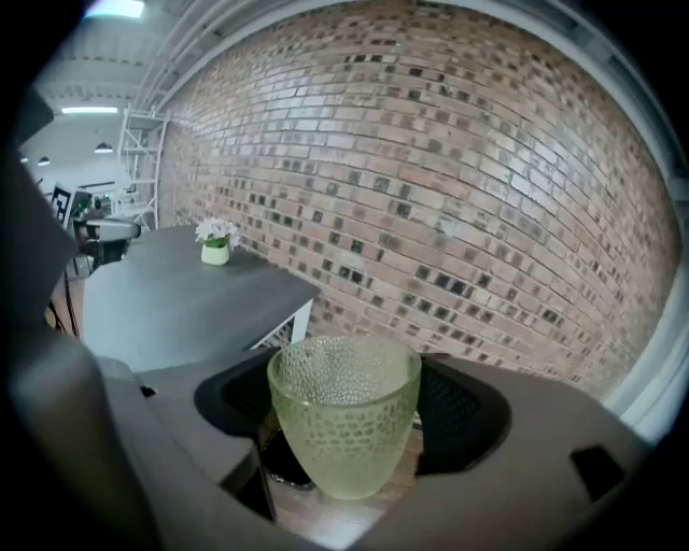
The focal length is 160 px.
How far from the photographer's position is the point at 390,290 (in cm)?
62.0

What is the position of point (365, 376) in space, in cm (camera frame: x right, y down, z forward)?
(1.4, 6.9, 9.6)

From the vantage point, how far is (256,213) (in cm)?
75.5

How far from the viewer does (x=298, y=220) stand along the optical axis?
67.8 cm

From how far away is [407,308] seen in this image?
61.5cm

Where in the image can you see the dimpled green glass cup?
(346, 437)

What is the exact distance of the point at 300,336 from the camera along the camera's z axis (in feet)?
2.793

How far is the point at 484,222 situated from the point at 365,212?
0.420m

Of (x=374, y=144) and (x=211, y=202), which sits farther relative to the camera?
(x=211, y=202)

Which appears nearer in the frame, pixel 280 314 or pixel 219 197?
pixel 280 314

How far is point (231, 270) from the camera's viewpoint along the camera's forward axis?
2.089ft

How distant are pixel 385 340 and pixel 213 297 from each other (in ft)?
1.972

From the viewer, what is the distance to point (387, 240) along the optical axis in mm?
572

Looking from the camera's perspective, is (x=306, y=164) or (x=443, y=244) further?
(x=306, y=164)

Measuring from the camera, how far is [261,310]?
496 mm

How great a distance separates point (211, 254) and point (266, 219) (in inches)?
12.15

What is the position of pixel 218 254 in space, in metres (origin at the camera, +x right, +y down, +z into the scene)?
(-0.569, -0.075, 0.623)

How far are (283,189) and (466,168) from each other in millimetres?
721
